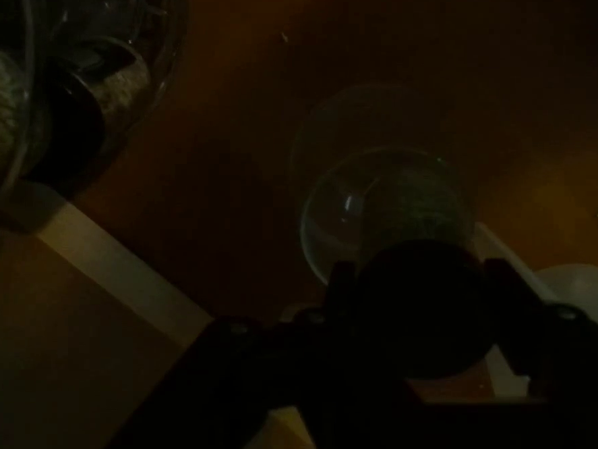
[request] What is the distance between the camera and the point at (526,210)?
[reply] 30.3 centimetres
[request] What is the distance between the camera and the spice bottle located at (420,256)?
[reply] 13.8 centimetres
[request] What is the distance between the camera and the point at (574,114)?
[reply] 27.7 centimetres
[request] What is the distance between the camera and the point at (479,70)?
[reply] 27.2 centimetres
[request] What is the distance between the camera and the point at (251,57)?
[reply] 27.8 centimetres
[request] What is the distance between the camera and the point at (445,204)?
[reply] 16.3 centimetres
